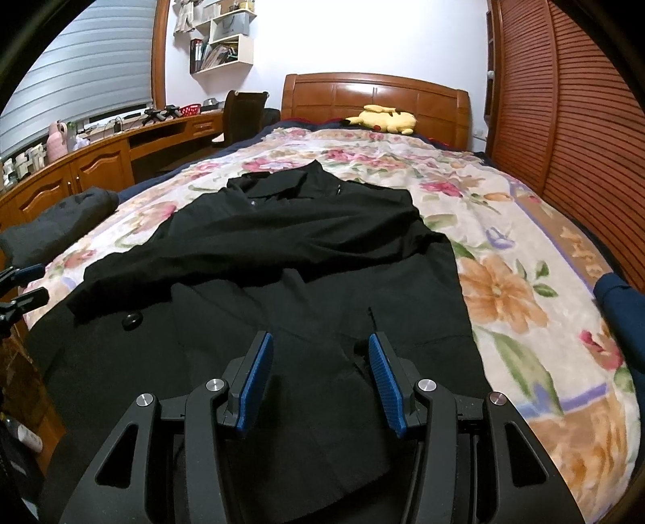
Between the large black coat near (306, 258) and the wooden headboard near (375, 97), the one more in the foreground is the large black coat.
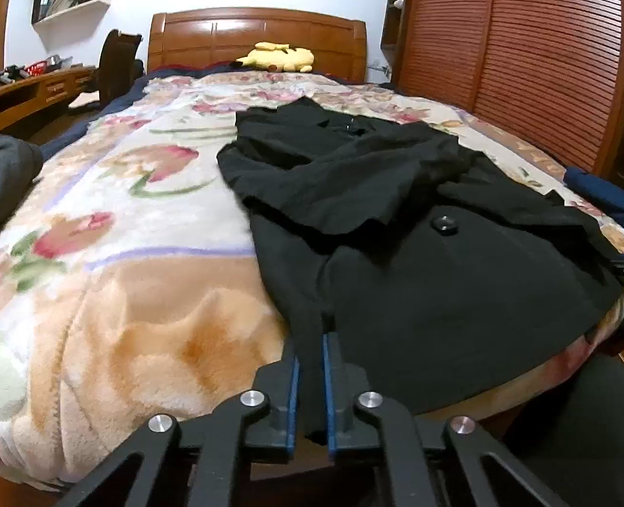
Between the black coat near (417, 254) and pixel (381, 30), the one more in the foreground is the black coat near (417, 254).
